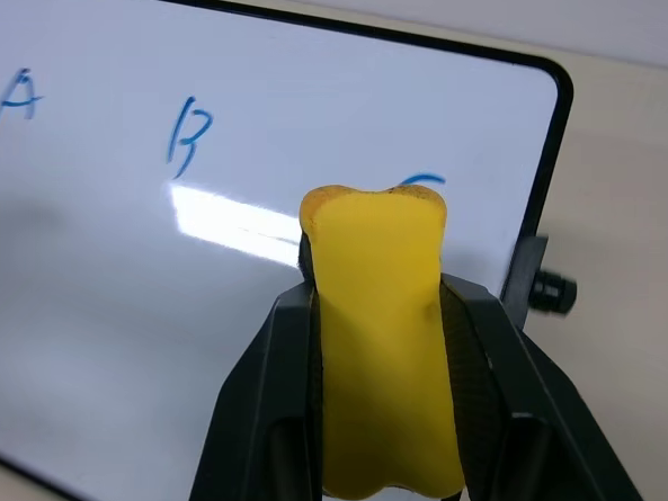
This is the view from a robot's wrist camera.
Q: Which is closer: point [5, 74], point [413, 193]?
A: point [413, 193]
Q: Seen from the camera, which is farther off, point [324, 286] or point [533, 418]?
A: point [324, 286]
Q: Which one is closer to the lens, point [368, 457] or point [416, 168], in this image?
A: point [368, 457]
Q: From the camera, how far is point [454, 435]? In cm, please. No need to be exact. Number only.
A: 9
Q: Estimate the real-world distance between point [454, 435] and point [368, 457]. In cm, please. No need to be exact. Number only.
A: 2
